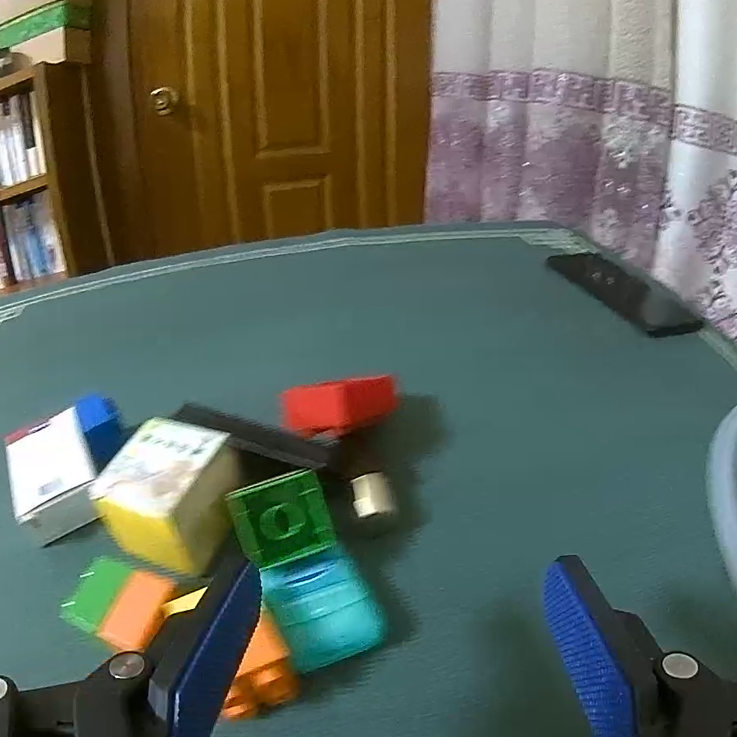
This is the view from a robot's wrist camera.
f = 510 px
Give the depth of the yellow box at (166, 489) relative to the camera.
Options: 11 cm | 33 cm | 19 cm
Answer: 19 cm
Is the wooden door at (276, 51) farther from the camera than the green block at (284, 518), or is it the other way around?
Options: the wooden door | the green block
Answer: the wooden door
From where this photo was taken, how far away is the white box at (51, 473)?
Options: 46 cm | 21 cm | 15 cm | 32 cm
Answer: 21 cm
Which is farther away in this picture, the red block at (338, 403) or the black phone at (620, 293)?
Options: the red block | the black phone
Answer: the black phone
